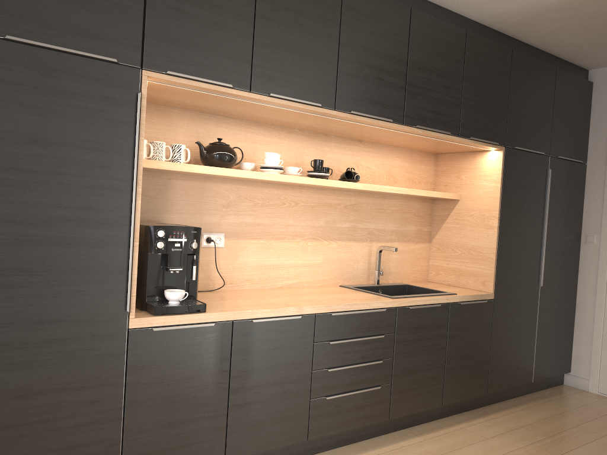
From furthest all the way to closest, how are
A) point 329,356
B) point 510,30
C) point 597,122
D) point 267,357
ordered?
point 597,122 > point 510,30 > point 329,356 > point 267,357

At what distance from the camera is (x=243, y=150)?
3167mm

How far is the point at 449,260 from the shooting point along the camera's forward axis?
13.4 ft

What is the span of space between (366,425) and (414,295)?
85 cm

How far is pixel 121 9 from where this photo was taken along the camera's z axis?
2.12 metres

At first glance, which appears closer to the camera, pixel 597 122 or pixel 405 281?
pixel 405 281

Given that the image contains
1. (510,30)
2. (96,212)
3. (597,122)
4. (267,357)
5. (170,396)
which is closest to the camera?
(96,212)

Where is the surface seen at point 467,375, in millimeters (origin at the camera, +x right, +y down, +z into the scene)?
(1140, 1025, 3644)

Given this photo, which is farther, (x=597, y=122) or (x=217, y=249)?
(x=597, y=122)

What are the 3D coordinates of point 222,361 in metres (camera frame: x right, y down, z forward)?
(-0.38, 0.63, 2.50)

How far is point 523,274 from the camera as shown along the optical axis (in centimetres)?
398

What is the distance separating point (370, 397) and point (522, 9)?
2.58 m

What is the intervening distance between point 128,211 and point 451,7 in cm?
242

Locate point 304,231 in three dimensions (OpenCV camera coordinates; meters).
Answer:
(0.01, 0.03, 3.47)

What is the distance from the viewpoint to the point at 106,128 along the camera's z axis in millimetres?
2116

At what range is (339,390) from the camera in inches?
116

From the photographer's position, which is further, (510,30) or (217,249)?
(510,30)

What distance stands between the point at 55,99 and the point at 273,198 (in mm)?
1545

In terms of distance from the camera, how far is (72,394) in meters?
2.10

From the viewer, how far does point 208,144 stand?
2.89 m

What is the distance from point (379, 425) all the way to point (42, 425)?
194 centimetres

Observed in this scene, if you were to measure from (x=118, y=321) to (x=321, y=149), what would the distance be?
1.84 meters

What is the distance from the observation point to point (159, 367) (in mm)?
2310
